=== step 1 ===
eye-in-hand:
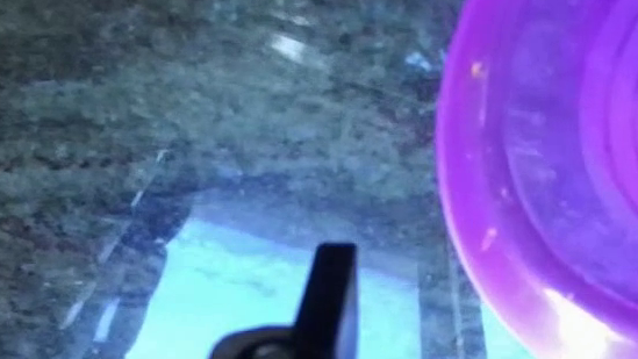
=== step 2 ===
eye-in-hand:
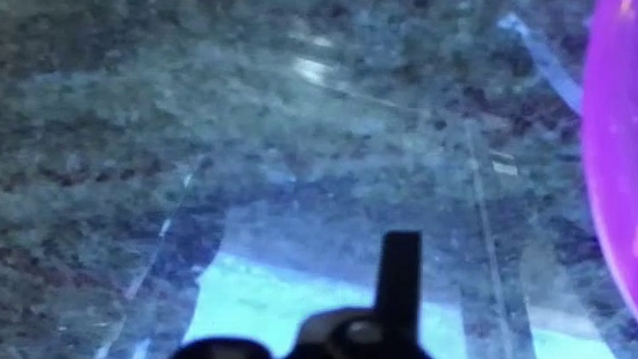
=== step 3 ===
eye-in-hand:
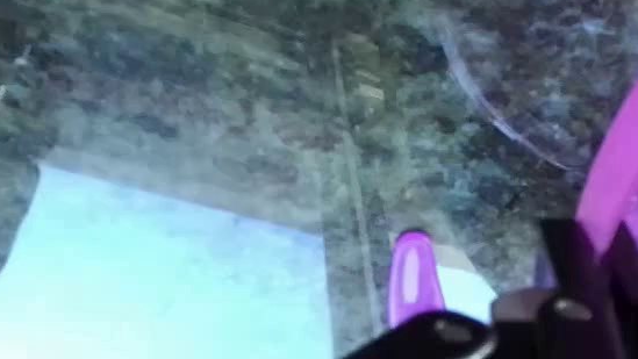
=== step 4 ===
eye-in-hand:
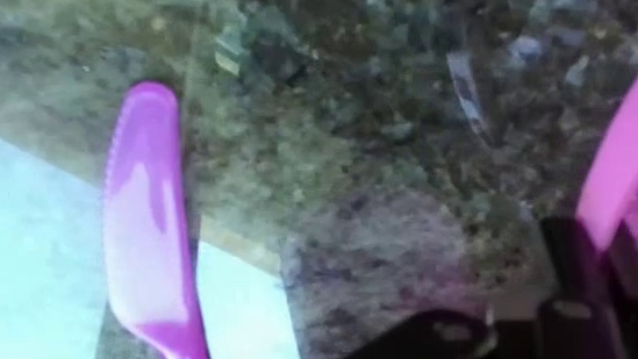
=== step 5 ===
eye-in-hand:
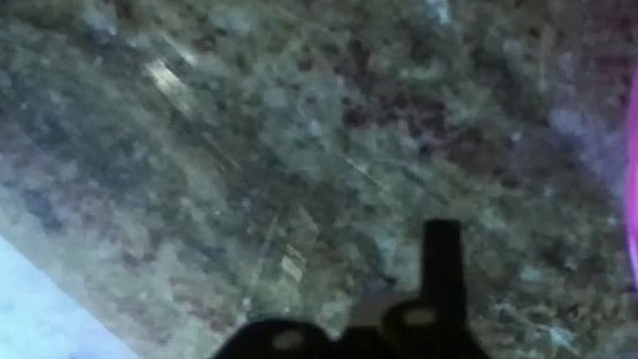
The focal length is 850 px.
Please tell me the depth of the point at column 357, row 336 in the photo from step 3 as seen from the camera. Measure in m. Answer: 0.29 metres
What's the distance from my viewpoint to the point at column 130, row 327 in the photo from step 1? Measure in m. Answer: 0.31 metres
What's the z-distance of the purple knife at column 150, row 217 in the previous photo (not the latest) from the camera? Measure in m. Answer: 0.22 metres
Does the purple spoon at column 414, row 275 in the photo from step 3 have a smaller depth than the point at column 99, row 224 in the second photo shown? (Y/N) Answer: N
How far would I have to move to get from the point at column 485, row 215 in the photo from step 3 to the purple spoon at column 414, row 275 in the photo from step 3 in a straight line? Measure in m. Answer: 0.03 metres
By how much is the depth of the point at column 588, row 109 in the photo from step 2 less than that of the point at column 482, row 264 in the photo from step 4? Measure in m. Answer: 0.11 metres
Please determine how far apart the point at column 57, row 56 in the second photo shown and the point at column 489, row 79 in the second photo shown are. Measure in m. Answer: 0.10 metres
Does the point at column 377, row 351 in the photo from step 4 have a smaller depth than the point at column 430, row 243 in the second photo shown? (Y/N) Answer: Y
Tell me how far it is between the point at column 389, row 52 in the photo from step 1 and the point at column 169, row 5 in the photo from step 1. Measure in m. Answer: 0.06 metres
